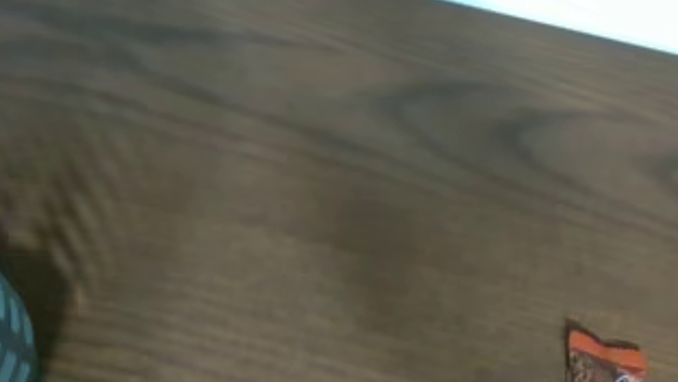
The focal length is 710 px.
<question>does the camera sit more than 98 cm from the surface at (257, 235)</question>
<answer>nope</answer>
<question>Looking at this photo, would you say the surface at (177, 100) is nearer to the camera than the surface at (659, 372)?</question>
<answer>nope</answer>
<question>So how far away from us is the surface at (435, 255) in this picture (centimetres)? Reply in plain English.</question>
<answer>It's 44.8 cm away.</answer>
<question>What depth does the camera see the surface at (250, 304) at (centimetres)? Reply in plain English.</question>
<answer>About 43.4 cm.</answer>
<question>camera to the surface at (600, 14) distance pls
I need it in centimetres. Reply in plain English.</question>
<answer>I'd estimate 50.5 cm.</answer>
